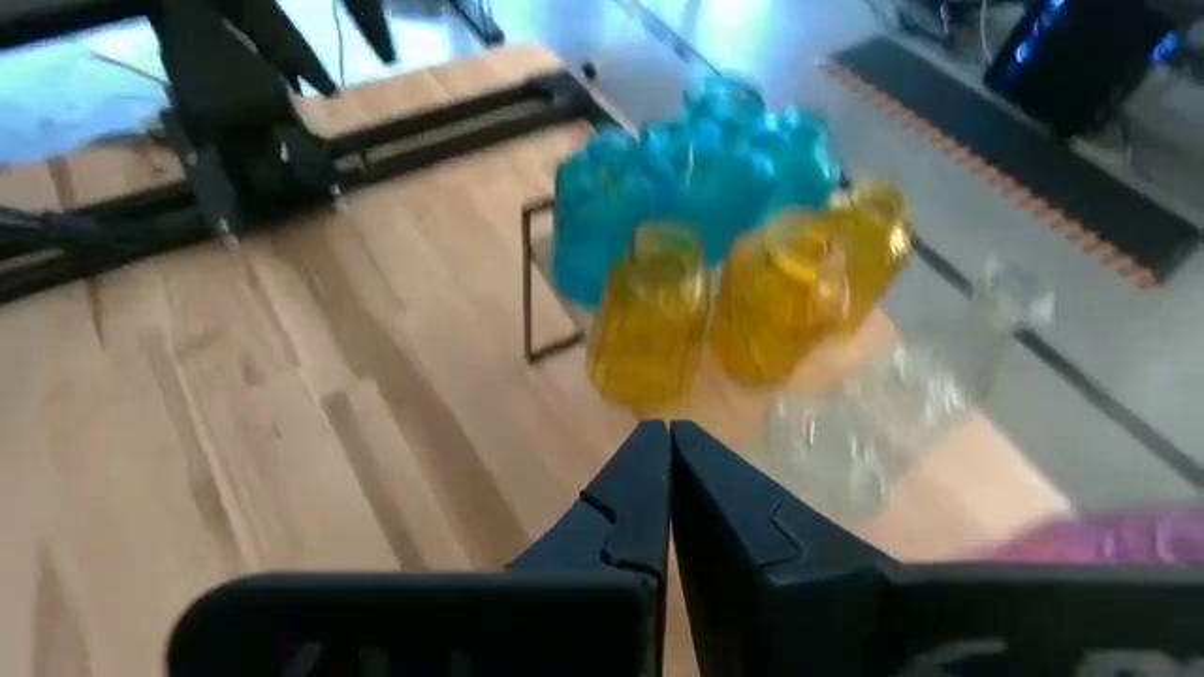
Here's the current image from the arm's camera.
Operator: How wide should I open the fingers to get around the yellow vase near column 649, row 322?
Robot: 5.7 centimetres
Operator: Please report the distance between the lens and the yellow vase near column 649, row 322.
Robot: 31.4 centimetres
